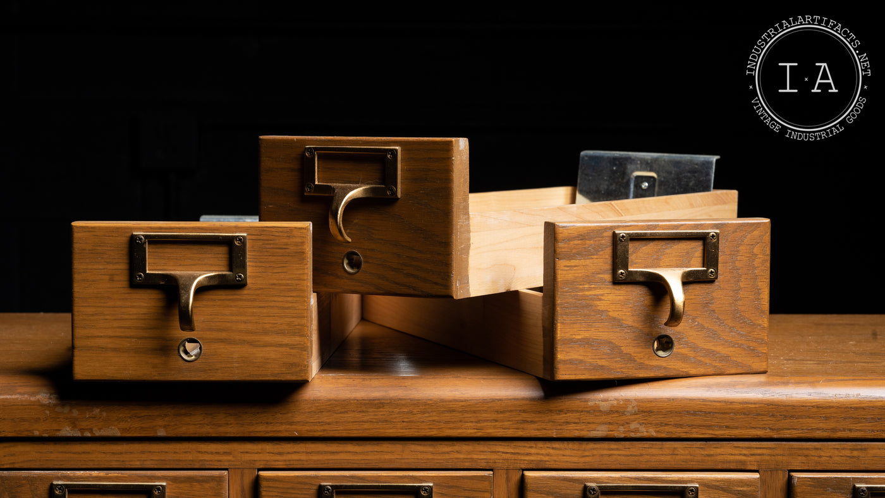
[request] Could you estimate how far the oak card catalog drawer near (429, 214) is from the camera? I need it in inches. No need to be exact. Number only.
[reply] 37
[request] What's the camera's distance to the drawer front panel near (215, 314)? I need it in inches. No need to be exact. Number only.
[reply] 36
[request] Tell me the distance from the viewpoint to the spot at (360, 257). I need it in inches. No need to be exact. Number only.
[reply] 38
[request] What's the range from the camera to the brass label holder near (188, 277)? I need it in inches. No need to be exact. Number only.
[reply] 36
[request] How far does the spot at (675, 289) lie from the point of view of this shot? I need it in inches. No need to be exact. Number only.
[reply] 37
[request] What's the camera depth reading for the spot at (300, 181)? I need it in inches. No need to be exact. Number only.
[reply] 38
